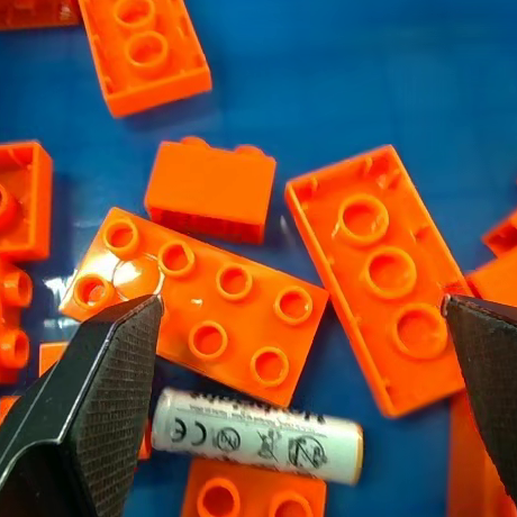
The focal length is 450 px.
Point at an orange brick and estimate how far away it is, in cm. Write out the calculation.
Position in the image: (388, 269)
Edge pixels: (339, 162), (445, 396)
Span in the image = √((445 - 339)² + (396 - 162)²) = 257 px
True span ≈ 6.1 cm
Depth = focal length × true span / span in the image = 450 × 6.1 / 257 = 10.7 cm
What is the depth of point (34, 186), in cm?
11.2
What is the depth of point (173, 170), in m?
0.11
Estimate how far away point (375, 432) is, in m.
0.11
